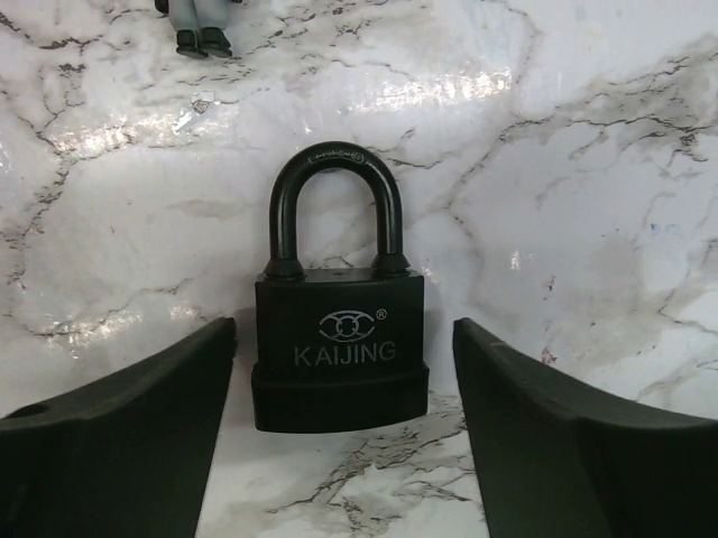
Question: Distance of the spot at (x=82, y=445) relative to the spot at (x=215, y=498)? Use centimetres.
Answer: 11.5 centimetres

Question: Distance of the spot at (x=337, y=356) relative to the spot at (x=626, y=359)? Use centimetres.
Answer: 12.6 centimetres

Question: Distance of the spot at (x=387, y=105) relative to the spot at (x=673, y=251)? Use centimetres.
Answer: 12.6 centimetres

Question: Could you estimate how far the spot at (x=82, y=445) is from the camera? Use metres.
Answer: 0.072 metres

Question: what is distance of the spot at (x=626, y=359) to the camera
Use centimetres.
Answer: 17.9 centimetres

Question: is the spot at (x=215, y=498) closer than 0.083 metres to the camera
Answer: No

